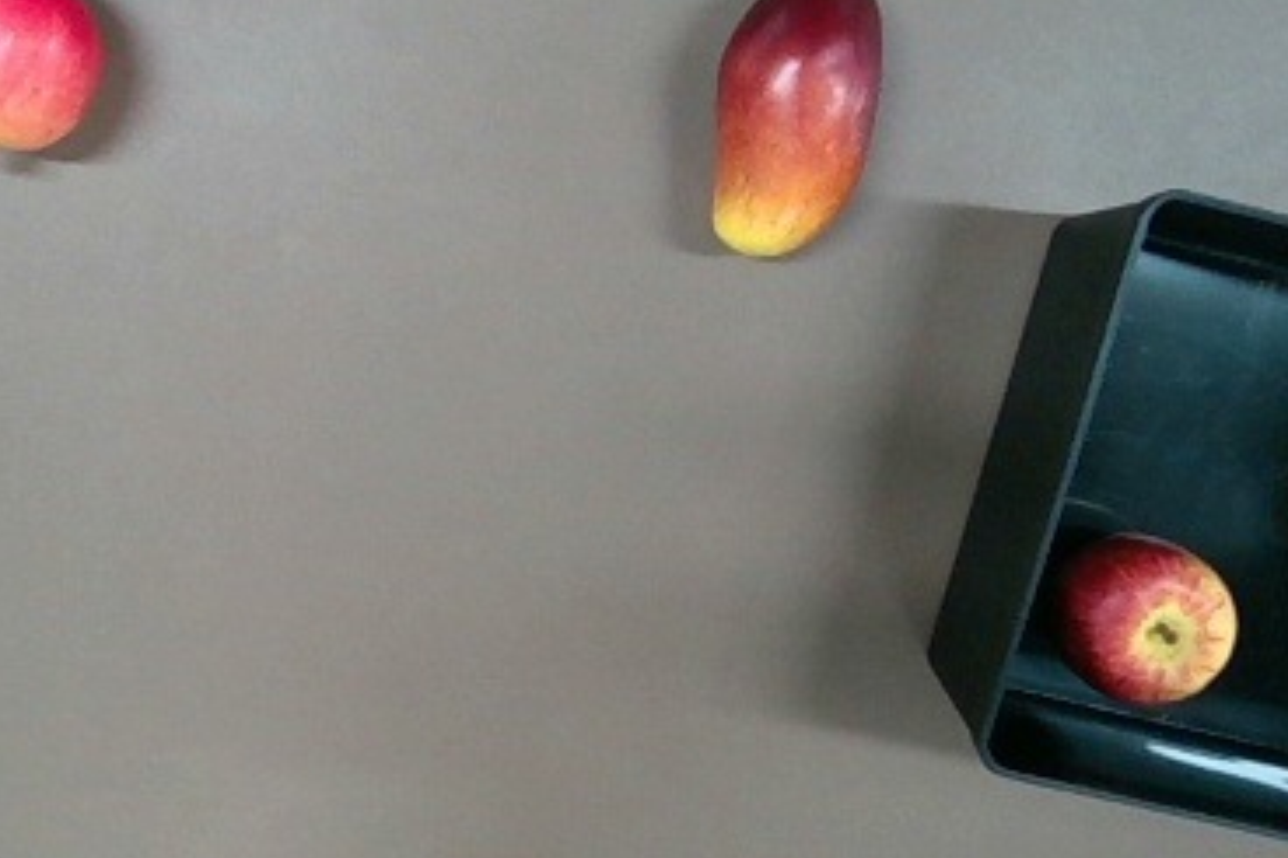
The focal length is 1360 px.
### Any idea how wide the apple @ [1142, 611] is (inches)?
2.9

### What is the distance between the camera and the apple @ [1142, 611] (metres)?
0.574

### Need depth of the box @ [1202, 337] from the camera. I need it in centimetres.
62.3

